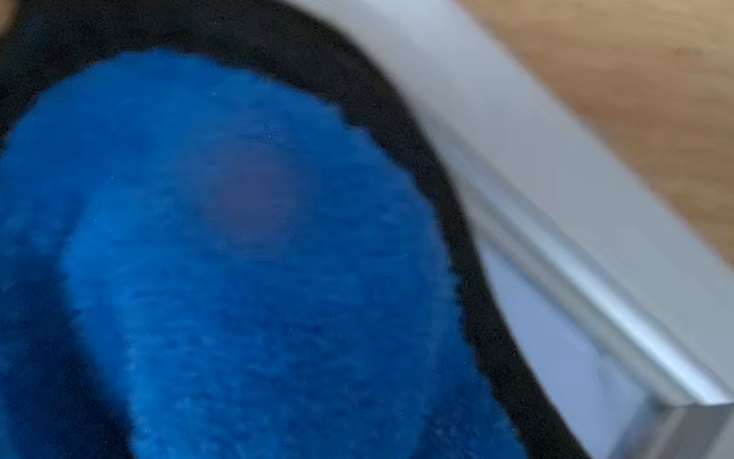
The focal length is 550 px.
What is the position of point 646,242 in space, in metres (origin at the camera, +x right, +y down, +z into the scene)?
(0.059, 0.004, 0.139)

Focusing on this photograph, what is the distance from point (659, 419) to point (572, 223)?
48 mm

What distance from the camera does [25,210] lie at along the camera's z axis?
0.069 meters

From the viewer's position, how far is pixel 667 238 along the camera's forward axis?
0.141 metres

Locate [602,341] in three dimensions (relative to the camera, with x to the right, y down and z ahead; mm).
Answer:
(50, 25, 135)

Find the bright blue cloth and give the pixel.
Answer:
[222, 346]

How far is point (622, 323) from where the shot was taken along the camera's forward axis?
0.134 meters

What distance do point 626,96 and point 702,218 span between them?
3.3 centimetres

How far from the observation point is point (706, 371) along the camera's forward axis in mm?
139

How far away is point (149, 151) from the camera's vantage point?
0.249 feet

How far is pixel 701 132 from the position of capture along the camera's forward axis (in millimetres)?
161

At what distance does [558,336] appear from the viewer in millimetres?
133

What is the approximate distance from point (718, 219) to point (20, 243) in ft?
0.512

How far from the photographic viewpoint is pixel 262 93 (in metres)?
0.085
